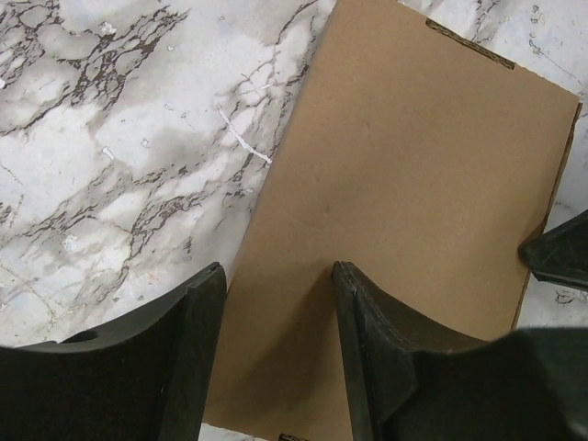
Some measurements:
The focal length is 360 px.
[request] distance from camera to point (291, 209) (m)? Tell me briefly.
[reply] Point (291, 209) is at a depth of 0.15 m.
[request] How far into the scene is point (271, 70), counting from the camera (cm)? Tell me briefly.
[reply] Point (271, 70) lies at roughly 18 cm from the camera.
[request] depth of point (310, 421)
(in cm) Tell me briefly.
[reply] The distance between the lens and point (310, 421) is 15 cm.
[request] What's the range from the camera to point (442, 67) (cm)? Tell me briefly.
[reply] Along the camera's viewing axis, point (442, 67) is 16 cm out.
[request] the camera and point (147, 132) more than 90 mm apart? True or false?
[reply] True.
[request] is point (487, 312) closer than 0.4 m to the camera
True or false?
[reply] True.
